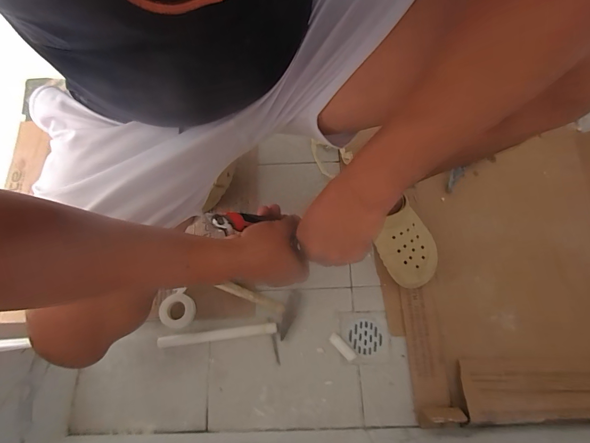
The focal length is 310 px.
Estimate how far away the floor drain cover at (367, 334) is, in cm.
64.0
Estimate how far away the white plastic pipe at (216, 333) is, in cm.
63.0
